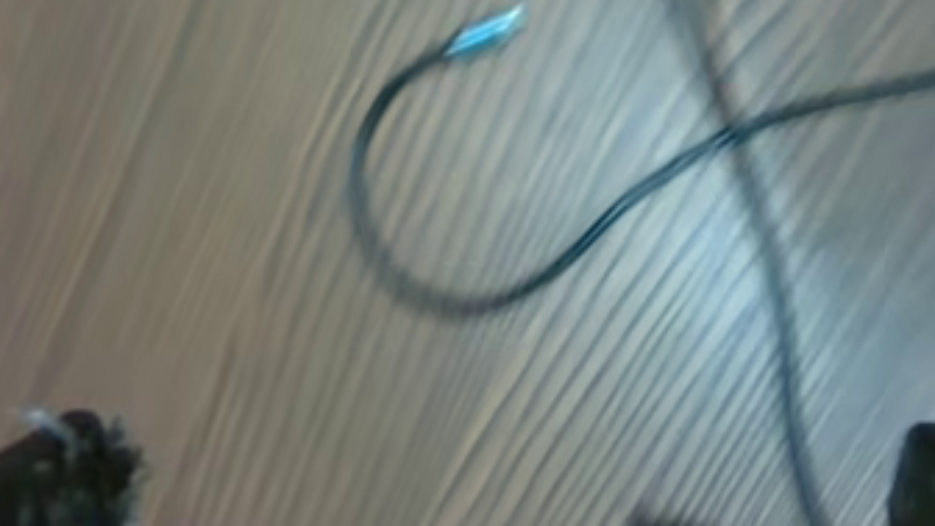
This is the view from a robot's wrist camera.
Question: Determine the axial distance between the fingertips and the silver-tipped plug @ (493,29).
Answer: Approximately 27.6 centimetres.

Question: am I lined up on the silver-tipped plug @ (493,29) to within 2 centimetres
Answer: No.

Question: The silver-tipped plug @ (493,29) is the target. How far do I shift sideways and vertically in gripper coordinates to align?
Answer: 1.2 centimetres to the left and 4.1 centimetres down.

